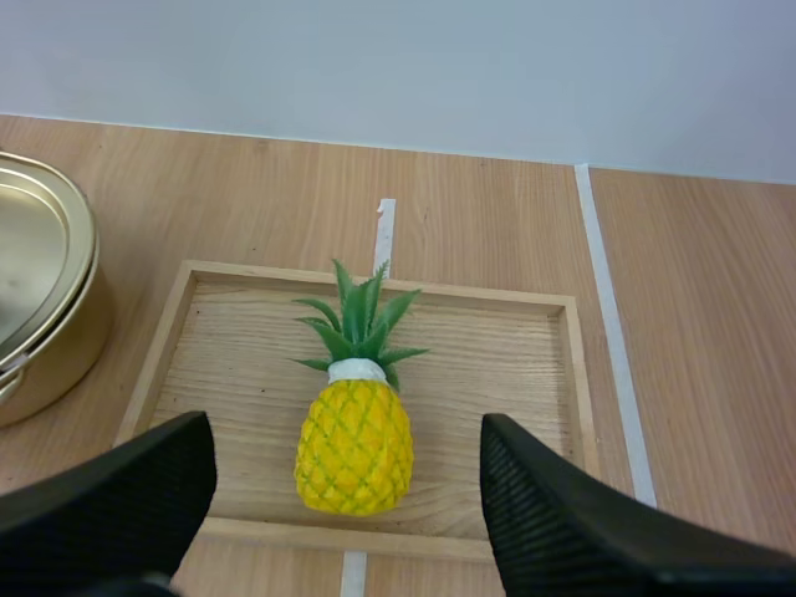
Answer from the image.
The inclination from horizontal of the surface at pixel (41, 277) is 3°.
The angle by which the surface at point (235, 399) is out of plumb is 89°.
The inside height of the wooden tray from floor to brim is 1.5 cm.
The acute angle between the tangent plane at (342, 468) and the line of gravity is 73°.
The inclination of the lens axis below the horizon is 59°.
